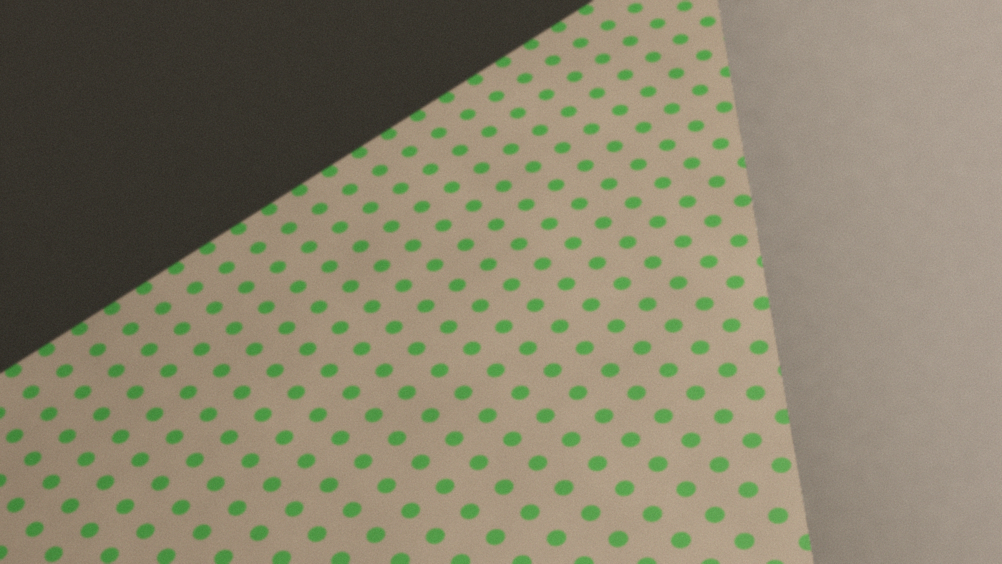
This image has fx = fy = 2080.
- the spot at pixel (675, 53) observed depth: 108.2 centimetres
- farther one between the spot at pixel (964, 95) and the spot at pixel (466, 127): the spot at pixel (466, 127)
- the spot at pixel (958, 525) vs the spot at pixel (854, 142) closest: the spot at pixel (854, 142)
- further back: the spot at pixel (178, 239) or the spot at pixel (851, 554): the spot at pixel (178, 239)
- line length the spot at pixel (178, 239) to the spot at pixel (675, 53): 27.4 centimetres
